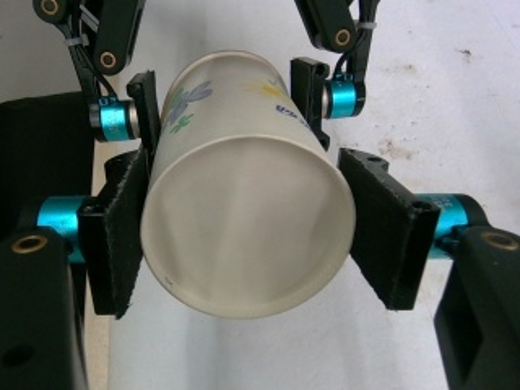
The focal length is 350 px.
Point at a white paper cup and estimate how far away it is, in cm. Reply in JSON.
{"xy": [246, 228], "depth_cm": 8.1}
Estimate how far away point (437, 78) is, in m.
0.25
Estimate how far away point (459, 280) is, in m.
0.07
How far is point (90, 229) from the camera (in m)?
0.07
